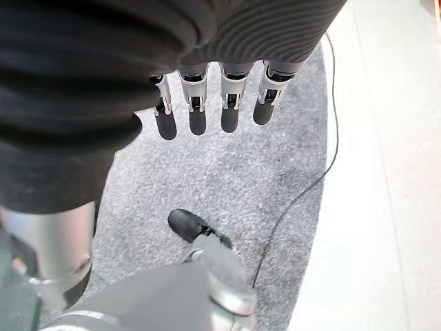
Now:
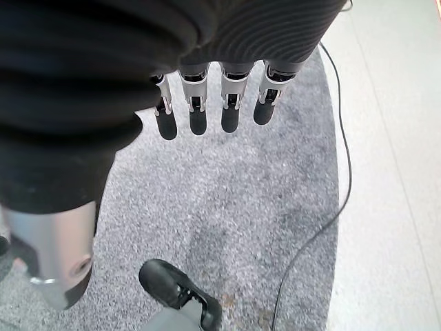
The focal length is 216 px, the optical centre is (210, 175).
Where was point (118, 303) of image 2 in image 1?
[153, 240]
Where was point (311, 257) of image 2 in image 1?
[301, 206]
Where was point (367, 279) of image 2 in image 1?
[344, 222]
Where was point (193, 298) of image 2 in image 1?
[212, 233]
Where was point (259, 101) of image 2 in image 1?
on the gripper
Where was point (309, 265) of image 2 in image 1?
[299, 212]
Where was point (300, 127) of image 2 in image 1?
[298, 101]
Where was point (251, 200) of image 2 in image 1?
[254, 163]
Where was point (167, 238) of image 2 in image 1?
[187, 193]
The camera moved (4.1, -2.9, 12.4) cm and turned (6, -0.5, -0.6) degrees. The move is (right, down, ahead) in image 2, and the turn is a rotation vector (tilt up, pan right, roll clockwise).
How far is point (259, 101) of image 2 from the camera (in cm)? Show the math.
In image 1: it moves with the camera, so can't triangulate
Depth by eye ≈ 16.1 cm
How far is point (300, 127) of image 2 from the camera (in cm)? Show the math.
In image 1: (298, 101)
Lens distortion: small
Corrected for the turn = (298, 101) rotated by (-6, 0.5, 0.6) degrees = (298, 126)
Disparity in x = 298 - 300 = -2 px, too small to triangulate
Depth by eye ≈ 68.0 cm
